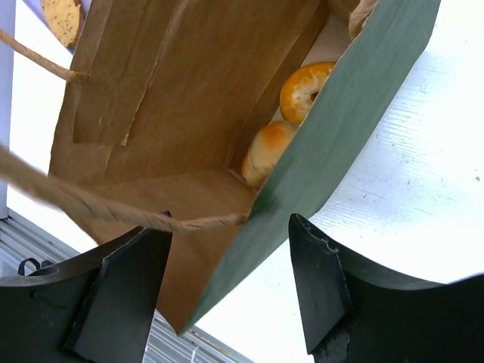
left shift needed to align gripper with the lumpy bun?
No.

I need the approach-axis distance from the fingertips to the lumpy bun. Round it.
5 inches.

